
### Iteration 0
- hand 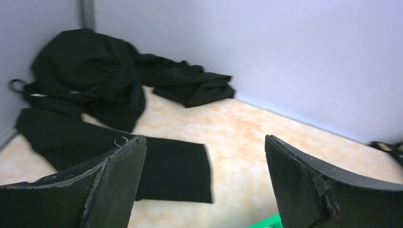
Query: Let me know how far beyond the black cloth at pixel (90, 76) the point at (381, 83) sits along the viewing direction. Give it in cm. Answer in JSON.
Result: {"result_cm": 14.1}

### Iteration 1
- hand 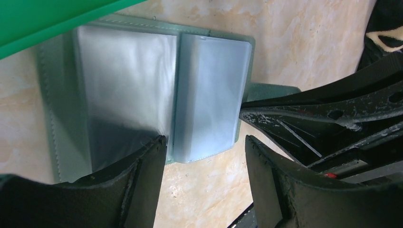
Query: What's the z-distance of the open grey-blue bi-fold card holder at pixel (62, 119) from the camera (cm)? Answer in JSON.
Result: {"result_cm": 10.7}
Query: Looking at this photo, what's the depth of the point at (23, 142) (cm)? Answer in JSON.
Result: {"result_cm": 10.0}
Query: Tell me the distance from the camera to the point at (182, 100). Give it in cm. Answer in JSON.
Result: {"result_cm": 14.7}

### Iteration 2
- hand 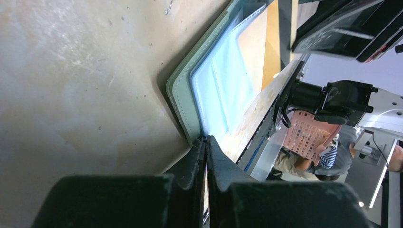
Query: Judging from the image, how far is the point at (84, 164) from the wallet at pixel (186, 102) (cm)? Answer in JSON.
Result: {"result_cm": 5.3}
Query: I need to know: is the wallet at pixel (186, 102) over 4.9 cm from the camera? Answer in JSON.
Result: {"result": true}
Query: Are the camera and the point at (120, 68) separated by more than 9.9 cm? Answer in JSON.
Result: {"result": false}
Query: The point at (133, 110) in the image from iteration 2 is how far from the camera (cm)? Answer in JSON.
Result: {"result_cm": 8.5}
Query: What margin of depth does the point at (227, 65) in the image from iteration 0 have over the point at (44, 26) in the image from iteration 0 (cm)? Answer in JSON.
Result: {"result_cm": 17.0}
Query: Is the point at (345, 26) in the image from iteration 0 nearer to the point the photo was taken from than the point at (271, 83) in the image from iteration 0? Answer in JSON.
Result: {"result": true}
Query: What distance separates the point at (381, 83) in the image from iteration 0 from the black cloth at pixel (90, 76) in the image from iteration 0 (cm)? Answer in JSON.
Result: {"result_cm": 72.0}
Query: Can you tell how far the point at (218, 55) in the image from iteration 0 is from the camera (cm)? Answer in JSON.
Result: {"result_cm": 55.9}
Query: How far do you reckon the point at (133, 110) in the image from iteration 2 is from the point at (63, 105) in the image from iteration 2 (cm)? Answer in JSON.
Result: {"result_cm": 2.8}
